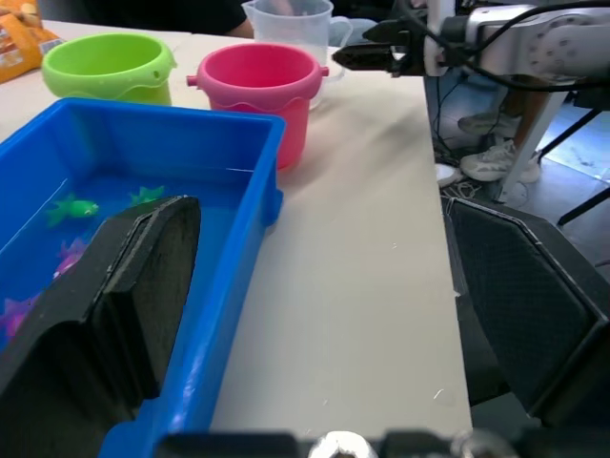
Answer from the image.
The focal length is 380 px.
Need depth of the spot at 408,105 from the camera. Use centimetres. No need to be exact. 47cm
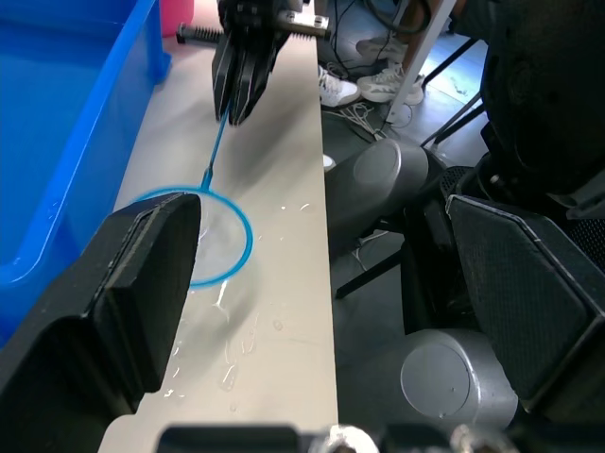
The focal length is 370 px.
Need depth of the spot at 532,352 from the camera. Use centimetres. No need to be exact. 7cm
